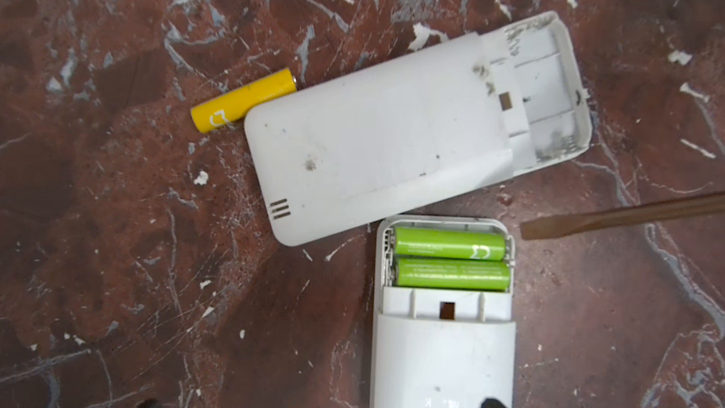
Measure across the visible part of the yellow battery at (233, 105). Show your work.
True span ≈ 4.5 cm
Opposite edges: (194, 122), (295, 80)
Apparent span = sqrt((295 - 194)^2 + (122 - 80)^2) = 109 px
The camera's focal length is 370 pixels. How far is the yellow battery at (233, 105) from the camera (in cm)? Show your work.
Distance = focal length * true span / apparent span = 370 * 4.5 / 109 = 15.3 cm
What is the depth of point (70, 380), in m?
0.163
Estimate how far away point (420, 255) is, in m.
0.147
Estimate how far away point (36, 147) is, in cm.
16.0
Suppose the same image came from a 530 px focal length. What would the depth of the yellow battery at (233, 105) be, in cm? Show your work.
Distance = focal length * true span / apparent span = 530 * 4.5 / 109 = 21.9 cm
